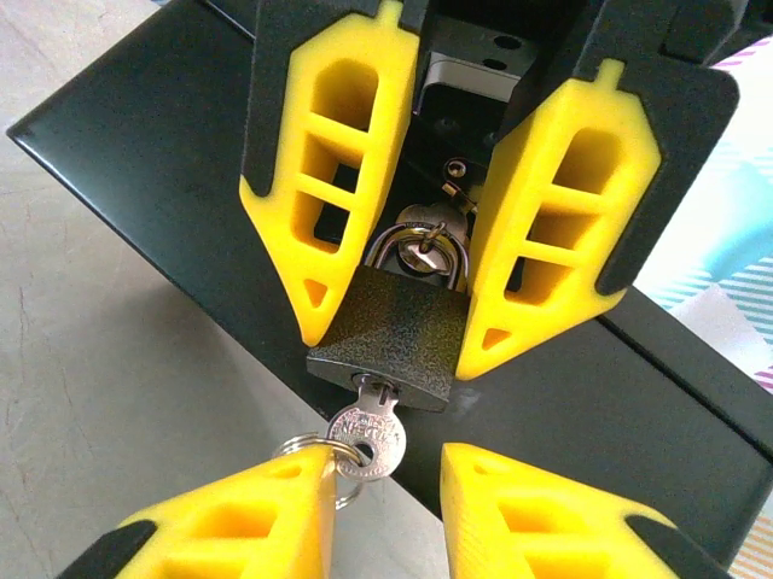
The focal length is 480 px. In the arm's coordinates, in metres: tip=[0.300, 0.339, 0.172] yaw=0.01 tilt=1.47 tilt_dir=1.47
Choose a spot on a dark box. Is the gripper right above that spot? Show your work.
Dark box: pixel (158, 182)
Going straight down, the gripper lands at: (375, 477)
Offset right in the picture ~ -0.067 m
Offset up in the picture ~ 0.071 m
Picture right, in the arm's axes = (cos(yaw), sin(yaw)) = (cos(0.01), sin(0.01)) = (1.000, 0.010)
Picture up, in the arm's axes = (-sin(yaw), cos(yaw)) = (-0.010, 1.000)
Move = offset right * picture right + offset up * picture up = -0.067 * (1.000, 0.010) + 0.071 * (-0.010, 1.000) = (-0.068, 0.070) m
Target = tip + move = (0.300, 0.339) + (-0.068, 0.070) = (0.232, 0.409) m
Distance to move = sqrt((-0.068)**2 + 0.070**2) = 0.098 m
Lined up (within 0.02 m)? 0.098 >= 0.02, so no
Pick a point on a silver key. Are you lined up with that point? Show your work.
Silver key: pixel (371, 437)
Going straight down, the gripper lands at: (375, 477)
Offset right in the picture ~ -0.003 m
Offset up in the picture ~ 0.007 m
Picture right, in the arm's axes = (cos(yaw), sin(yaw)) = (cos(0.01), sin(0.01)) = (1.000, 0.010)
Picture up, in the arm's axes = (-sin(yaw), cos(yaw)) = (-0.010, 1.000)
Move = offset right * picture right + offset up * picture up = -0.003 * (1.000, 0.010) + 0.007 * (-0.010, 1.000) = (-0.003, 0.007) m
Target = tip + move = (0.300, 0.339) + (-0.003, 0.007) = (0.297, 0.346) m
Distance to move = sqrt((-0.003)**2 + 0.007**2) = 0.008 m
Lined up (within 0.02 m)? 0.008 < 0.02, so yes
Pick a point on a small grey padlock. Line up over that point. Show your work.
Small grey padlock: pixel (393, 329)
Going straight down, the gripper lands at: (375, 477)
Offset right in the picture ~ -0.011 m (as if seen from straight overhead; perspective puts the point's pixel right of the landing spot)
Offset up in the picture ~ 0.023 m
Picture right, in the arm's axes = (cos(yaw), sin(yaw)) = (cos(0.01), sin(0.01)) = (1.000, 0.010)
Picture up, in the arm's axes = (-sin(yaw), cos(yaw)) = (-0.010, 1.000)
Move = offset right * picture right + offset up * picture up = -0.011 * (1.000, 0.010) + 0.023 * (-0.010, 1.000) = (-0.011, 0.023) m
Target = tip + move = (0.300, 0.339) + (-0.011, 0.023) = (0.289, 0.362) m
Distance to move = sqrt((-0.011)**2 + 0.023**2) = 0.025 m
Lined up before moving (within 0.02 m)? 0.025 >= 0.02, so no
